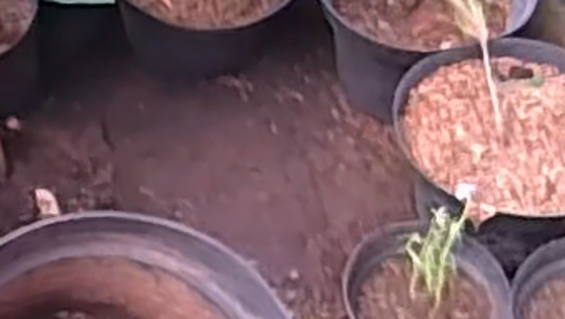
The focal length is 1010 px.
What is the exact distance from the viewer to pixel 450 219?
93.4cm

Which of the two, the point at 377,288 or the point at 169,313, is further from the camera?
the point at 377,288

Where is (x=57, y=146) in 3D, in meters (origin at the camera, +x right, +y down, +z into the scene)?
(-0.258, -0.015, 1.152)

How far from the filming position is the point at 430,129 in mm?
1034

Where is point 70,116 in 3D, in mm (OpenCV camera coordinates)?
(-250, -51, 1188)

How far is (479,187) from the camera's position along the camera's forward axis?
96.6 centimetres

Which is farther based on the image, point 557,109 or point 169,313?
point 557,109

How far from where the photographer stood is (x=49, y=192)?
43.87 inches

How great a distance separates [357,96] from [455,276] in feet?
1.162

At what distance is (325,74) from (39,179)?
39.5 centimetres

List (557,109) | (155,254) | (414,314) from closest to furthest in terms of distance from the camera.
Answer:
1. (155,254)
2. (414,314)
3. (557,109)

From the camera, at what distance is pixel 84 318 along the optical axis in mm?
510

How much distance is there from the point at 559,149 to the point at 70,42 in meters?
0.604

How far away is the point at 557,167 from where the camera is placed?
0.998 metres

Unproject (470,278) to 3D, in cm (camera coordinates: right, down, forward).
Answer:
(17.8, 11.2, 96.1)

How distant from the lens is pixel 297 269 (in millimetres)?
1078

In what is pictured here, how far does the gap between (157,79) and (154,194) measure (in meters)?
0.181

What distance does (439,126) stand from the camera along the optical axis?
103.7 centimetres

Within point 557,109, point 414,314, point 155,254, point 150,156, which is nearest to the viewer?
point 155,254

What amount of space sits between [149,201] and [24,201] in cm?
13.8

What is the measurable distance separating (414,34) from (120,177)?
0.369 metres

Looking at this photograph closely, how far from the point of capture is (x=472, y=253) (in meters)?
0.964

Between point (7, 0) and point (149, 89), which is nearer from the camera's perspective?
point (7, 0)
